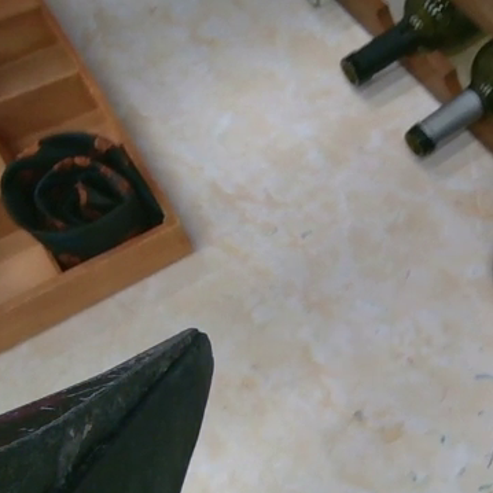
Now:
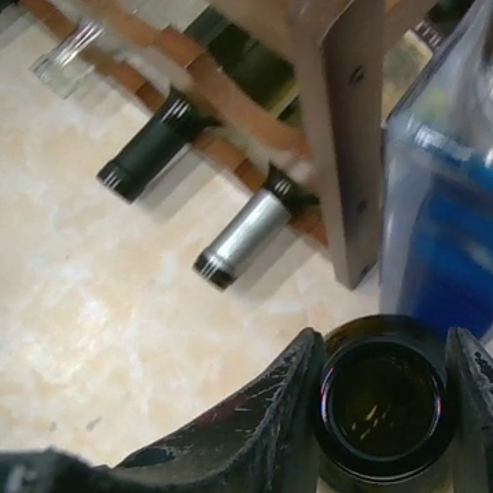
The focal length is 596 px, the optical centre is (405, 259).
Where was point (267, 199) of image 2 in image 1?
[470, 96]
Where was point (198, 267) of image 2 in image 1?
[410, 134]
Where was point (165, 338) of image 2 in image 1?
[367, 188]
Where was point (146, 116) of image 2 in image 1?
[370, 35]
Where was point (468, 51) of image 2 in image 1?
out of view
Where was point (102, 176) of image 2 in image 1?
[346, 60]
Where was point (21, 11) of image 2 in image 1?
out of view
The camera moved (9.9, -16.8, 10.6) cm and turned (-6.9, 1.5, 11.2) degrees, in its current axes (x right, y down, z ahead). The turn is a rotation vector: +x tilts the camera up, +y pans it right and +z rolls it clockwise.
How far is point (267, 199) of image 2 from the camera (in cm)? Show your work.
In image 1: (470, 96)
Lens distortion: small
With the camera's turn undone = (470, 96) rotated by (6.9, -1.5, -11.2) degrees = (415, 8)
Shift in y = 8 - 199 = -191 px
Pixels from centre = 8 - 259 = -251 px
Depth = (focal length * move down - pixels from centre * move ahead) / shift = (596 * (-16.8) - (-251) * 10.6) / (-191) = (-10012.8 - (-2660.6)) / (-191) = -7352.2 / (-191) = 38.5 cm
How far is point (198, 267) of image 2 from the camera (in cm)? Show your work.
In image 1: (410, 134)
Lens distortion: small
With the camera's turn undone = (410, 134) rotated by (6.9, -1.5, -11.2) degrees = (362, 60)
Shift in y = 60 - 267 = -207 px
Pixels from centre = 60 - 259 = -199 px
Depth = (focal length * move down - pixels from centre * move ahead) / shift = (596 * (-16.8) - (-199) * 10.6) / (-207) = (-10012.8 - (-2109.4)) / (-207) = -7903.4 / (-207) = 38.2 cm
